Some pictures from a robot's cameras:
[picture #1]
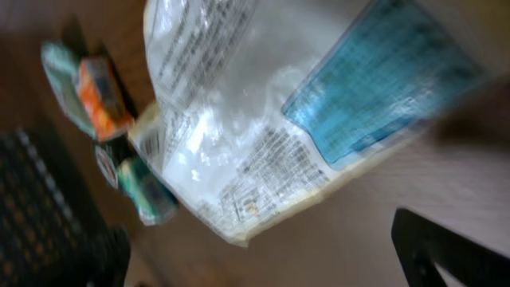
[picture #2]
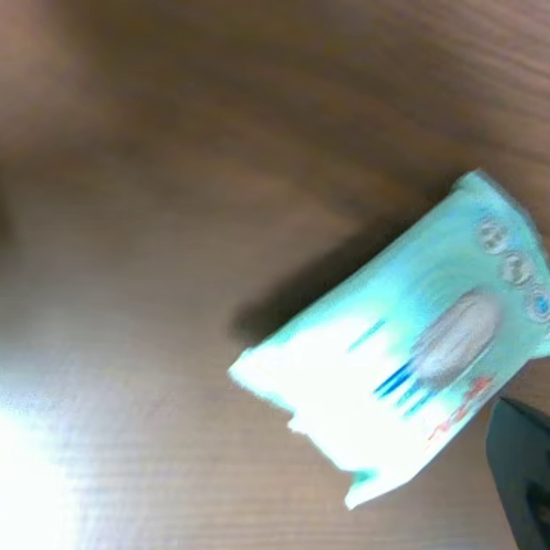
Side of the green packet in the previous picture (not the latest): left.
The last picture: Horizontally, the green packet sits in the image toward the right.
